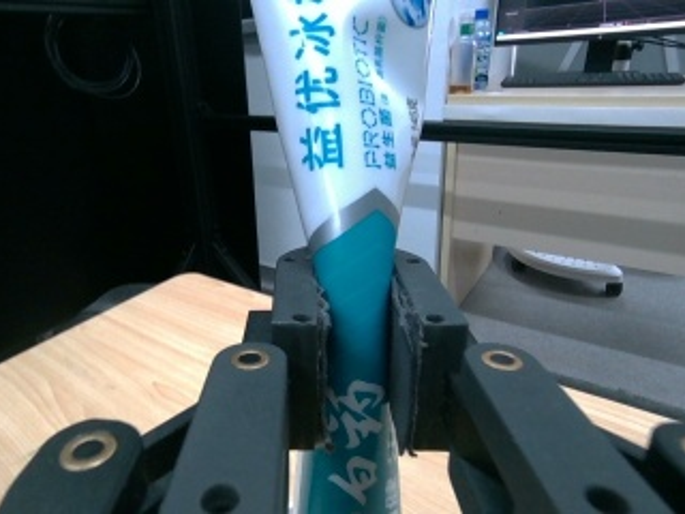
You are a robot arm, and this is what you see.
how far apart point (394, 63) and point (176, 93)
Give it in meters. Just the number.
1.419
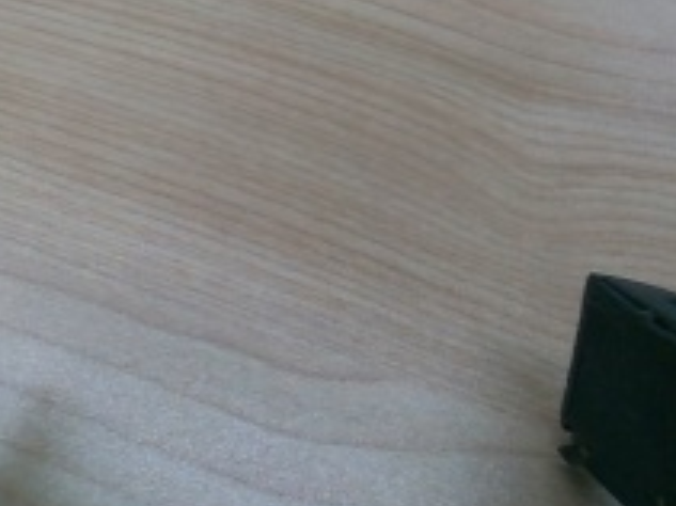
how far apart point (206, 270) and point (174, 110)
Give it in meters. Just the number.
0.035
